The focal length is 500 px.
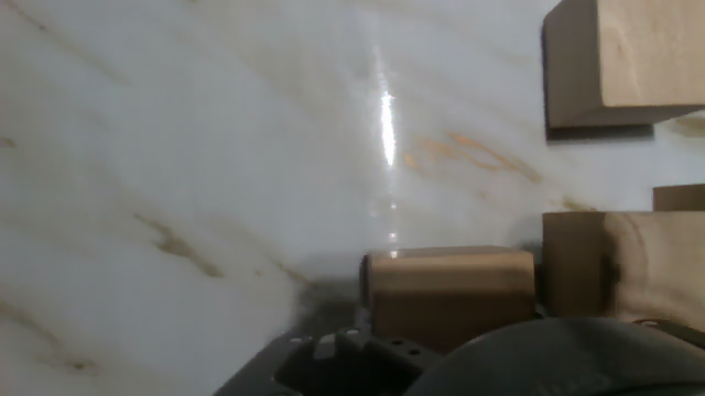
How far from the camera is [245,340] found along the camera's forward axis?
20.2cm

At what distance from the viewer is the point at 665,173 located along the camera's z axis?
8.14 inches

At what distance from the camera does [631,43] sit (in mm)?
174

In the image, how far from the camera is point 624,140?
206 millimetres

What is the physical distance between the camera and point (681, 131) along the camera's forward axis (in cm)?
20.7

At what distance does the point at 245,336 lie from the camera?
0.20 metres

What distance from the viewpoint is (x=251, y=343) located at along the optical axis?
0.20 metres

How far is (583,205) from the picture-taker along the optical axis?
0.21 metres
